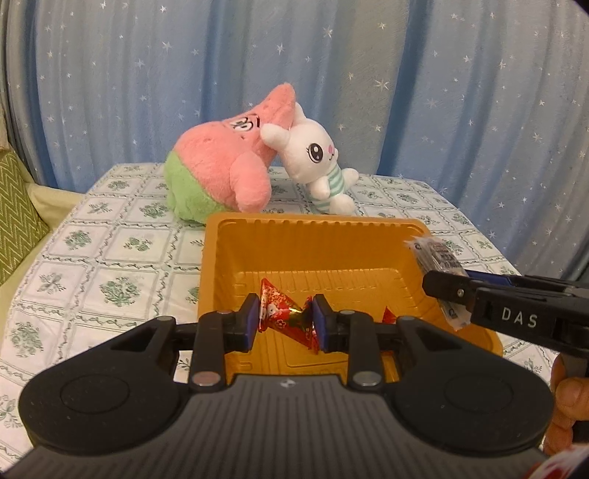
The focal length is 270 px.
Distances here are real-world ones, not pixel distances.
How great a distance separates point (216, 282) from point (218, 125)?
0.241 metres

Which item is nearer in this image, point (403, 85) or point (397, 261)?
point (397, 261)

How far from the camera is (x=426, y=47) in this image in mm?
519

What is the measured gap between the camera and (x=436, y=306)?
0.916 feet

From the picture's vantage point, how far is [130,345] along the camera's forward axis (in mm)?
75

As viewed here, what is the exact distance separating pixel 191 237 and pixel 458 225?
0.509m

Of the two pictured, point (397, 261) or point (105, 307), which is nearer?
point (105, 307)

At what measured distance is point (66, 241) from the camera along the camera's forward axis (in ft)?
0.998

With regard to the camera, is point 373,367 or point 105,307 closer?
point 373,367

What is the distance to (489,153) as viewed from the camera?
0.644 meters

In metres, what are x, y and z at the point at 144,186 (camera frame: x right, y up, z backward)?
(-0.265, 0.087, -0.459)

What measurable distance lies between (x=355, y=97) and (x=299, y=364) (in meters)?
0.566

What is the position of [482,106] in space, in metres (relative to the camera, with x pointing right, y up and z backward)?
(0.580, 0.375, -0.596)

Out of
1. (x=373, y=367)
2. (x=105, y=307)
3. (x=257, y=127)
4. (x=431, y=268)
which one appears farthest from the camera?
(x=257, y=127)

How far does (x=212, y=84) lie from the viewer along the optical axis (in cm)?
66.8

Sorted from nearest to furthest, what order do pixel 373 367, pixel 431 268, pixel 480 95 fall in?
pixel 373 367, pixel 431 268, pixel 480 95

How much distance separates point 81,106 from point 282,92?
2.549 feet

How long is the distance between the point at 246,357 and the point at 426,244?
18.6 cm

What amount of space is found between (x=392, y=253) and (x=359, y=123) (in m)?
0.375

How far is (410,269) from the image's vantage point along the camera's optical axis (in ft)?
1.090

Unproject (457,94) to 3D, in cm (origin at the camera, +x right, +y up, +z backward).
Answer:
(45.1, 36.6, -55.5)

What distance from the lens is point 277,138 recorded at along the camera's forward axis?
0.366 meters

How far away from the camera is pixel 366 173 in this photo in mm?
653
